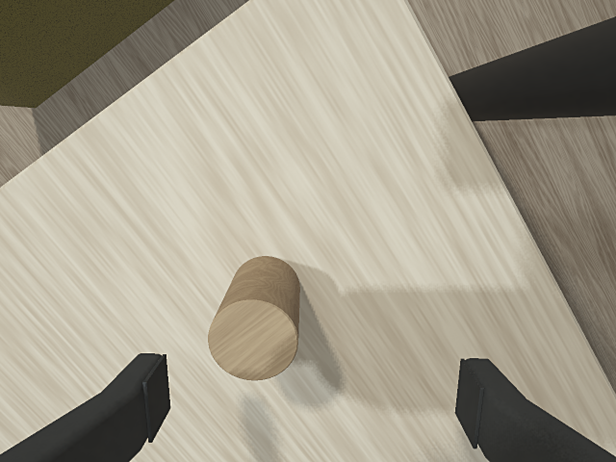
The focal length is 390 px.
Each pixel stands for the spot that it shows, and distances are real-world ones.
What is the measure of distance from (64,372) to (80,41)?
0.747 metres

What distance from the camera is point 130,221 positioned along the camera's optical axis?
0.190 m

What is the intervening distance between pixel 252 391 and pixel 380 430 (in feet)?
0.251

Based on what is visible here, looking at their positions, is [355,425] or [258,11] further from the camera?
[355,425]

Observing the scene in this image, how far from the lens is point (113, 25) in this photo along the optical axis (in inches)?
29.82

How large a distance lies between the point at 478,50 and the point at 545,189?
358 mm

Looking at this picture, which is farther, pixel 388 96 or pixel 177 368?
pixel 177 368

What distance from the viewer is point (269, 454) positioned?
22.5 cm

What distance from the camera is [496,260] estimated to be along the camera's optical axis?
19.6 cm

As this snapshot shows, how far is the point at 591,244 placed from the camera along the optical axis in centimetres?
95.9

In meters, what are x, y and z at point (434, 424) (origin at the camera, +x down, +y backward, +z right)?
(0.110, -0.221, 0.072)

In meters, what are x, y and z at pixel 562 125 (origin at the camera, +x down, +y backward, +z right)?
(-0.240, -0.886, 0.579)

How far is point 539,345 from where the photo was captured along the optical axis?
208 millimetres

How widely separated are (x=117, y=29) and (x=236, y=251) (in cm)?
79.8

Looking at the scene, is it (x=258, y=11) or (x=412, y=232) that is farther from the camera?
(x=412, y=232)

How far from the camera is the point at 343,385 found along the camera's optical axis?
0.214 m

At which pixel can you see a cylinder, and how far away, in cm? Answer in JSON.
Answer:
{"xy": [257, 320], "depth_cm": 14.6}

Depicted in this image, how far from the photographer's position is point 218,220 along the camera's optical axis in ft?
0.623
